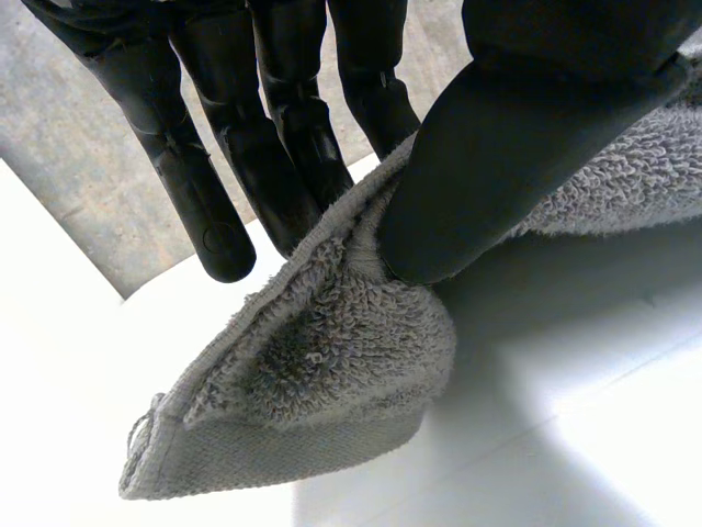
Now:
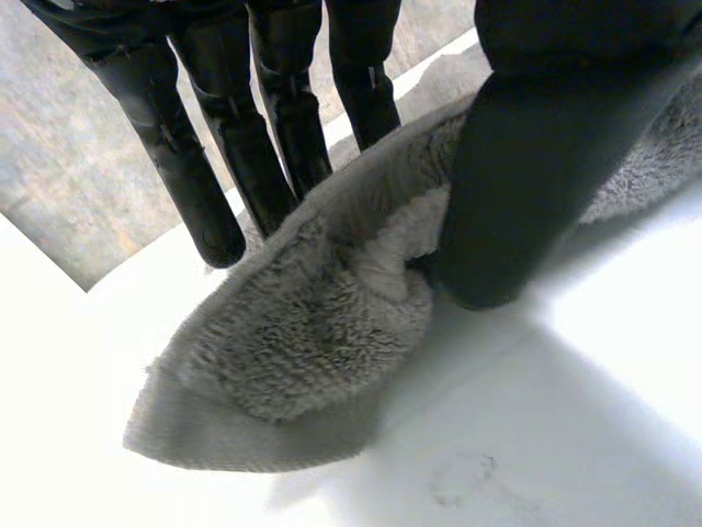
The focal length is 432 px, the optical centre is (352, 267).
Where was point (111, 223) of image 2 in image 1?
[153, 236]
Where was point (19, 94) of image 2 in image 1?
[84, 115]
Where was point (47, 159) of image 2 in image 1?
[102, 174]
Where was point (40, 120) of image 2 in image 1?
[99, 138]
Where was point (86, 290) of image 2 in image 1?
[124, 297]
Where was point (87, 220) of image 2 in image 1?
[131, 232]
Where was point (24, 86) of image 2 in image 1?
[90, 107]
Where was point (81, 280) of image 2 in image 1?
[121, 287]
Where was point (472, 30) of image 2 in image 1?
hidden
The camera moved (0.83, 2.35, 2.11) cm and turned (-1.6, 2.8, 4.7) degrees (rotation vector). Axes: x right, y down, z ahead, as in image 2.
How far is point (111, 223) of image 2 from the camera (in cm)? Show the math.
Same point in image 1: (153, 236)
Lens distortion: small
With the camera's turn undone = (153, 236) rotated by (1.6, -2.8, -4.7) degrees = (124, 241)
Parallax in y = 241 - 223 = 18 px
Pixels from centre = 241 - 267 = -26 px
Depth = (focal length · move down - pixels from centre · move ahead) / parallax = (432 · 2.35 - (-26) · 2.11) / 18 = (1015.2 - (-54.86)) / 18 = 1070.06 / 18 = 59.4 cm
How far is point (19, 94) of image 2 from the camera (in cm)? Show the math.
Same point in image 1: (84, 115)
Lens distortion: small
With the camera's turn undone = (84, 115) rotated by (1.6, -2.8, -4.7) degrees = (38, 120)
Parallax in y = 120 - 94 = 26 px
Pixels from centre = 120 - 267 = -147 px
Depth = (focal length · move down - pixels from centre · move ahead) / parallax = (432 · 2.35 - (-147) · 2.11) / 26 = (1015.2 - (-310.17)) / 26 = 1325.37 / 26 = 51.0 cm
